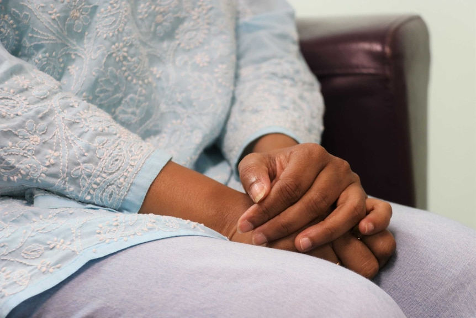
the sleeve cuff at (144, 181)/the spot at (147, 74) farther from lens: the spot at (147, 74)
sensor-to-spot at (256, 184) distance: 74.7 centimetres
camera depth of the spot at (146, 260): 67.0 centimetres
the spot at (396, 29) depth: 103.5 centimetres
